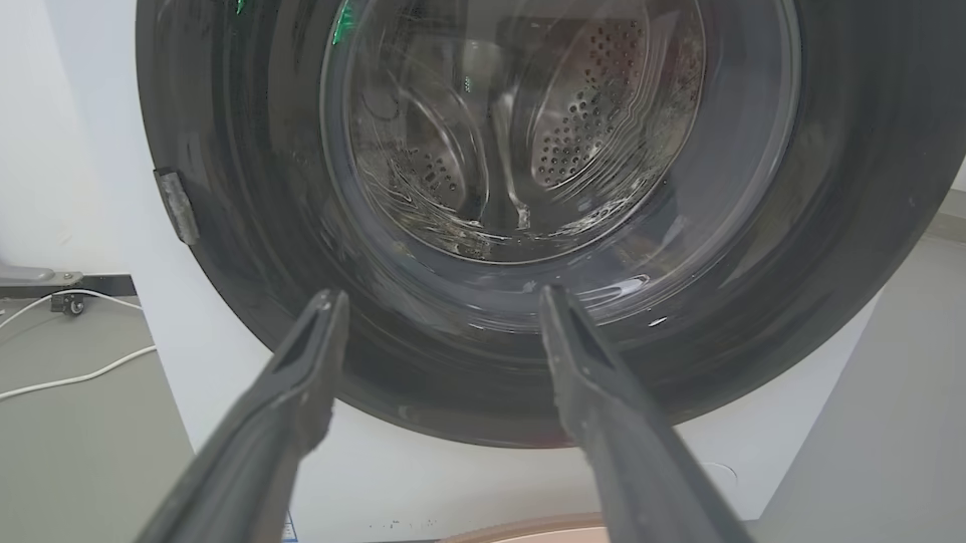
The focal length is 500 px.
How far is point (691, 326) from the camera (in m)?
0.374
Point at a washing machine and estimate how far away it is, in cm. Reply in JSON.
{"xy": [420, 179], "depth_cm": 39.4}
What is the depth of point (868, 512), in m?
0.615
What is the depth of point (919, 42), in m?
0.264
